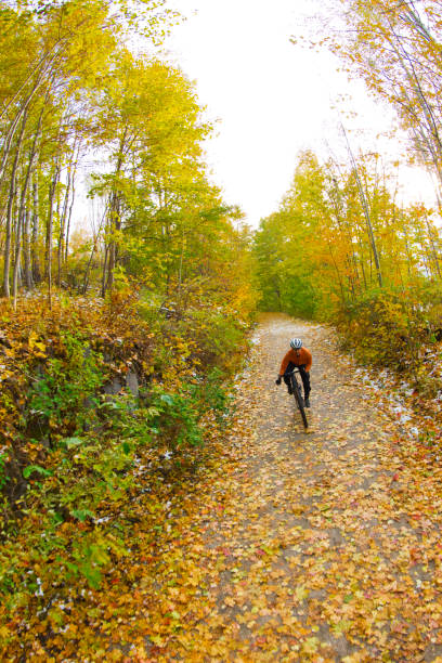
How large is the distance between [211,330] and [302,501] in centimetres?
684

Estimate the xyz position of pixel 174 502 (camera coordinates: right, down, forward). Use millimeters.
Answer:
(-680, 2522, 5402)

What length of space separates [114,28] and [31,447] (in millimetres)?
8359

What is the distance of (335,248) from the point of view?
13.4 meters

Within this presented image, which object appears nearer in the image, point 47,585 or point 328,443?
point 47,585

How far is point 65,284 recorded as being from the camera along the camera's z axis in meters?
13.5

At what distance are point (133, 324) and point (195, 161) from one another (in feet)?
23.8

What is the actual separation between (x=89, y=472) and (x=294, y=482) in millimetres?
2955

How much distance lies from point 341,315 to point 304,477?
354 inches

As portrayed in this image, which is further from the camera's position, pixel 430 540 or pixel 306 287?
pixel 306 287

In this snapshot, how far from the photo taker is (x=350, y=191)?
41.1 ft

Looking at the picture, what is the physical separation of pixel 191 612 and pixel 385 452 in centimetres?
377

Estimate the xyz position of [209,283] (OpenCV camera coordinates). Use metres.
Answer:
(-0.45, -1.93, 14.61)

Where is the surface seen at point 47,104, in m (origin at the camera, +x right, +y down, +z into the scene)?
(-3.65, -4.76, 7.67)

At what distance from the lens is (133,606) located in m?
3.66

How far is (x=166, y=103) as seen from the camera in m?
9.71

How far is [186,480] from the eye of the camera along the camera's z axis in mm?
5945

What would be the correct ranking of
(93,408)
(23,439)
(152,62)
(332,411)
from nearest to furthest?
(23,439) → (93,408) → (332,411) → (152,62)

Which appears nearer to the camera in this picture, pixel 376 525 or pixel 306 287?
pixel 376 525

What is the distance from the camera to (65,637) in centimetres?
339

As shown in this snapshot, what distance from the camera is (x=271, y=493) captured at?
530cm

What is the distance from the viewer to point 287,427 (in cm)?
754

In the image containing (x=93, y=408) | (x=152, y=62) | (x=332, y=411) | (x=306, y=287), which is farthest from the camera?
(x=306, y=287)
